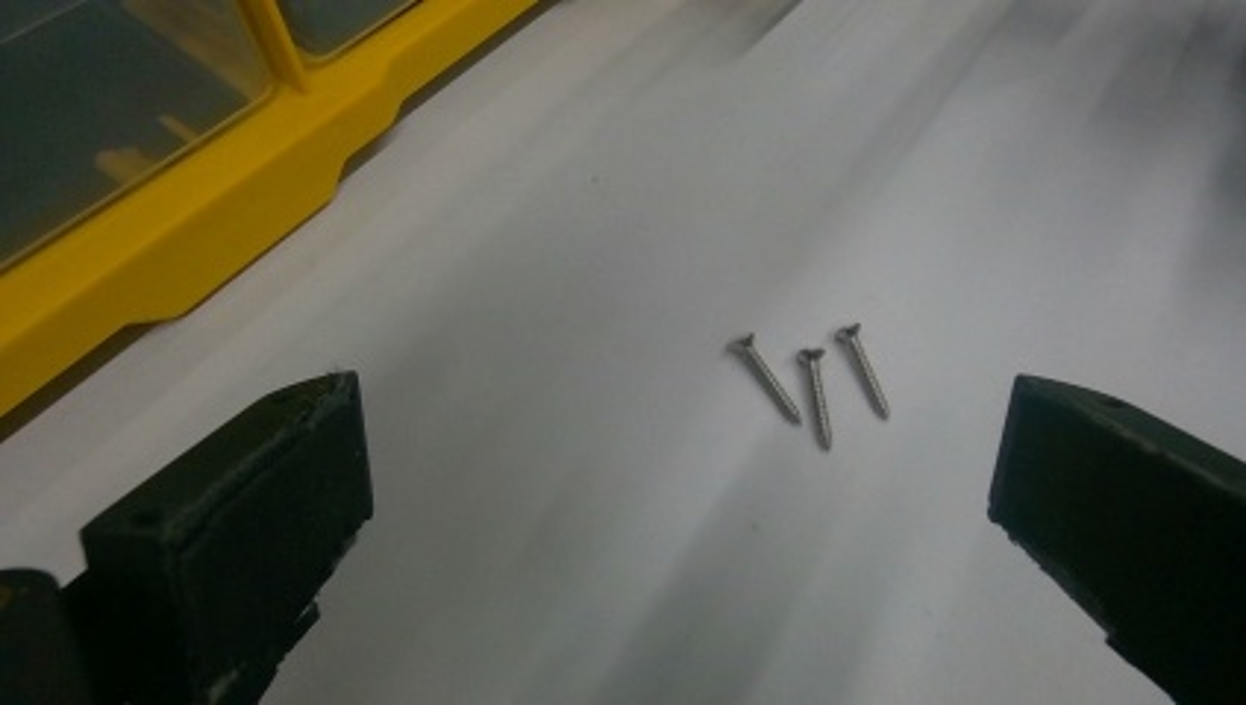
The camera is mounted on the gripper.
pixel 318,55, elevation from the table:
3 cm.
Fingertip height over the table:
4 cm.
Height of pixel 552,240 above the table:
0 cm.
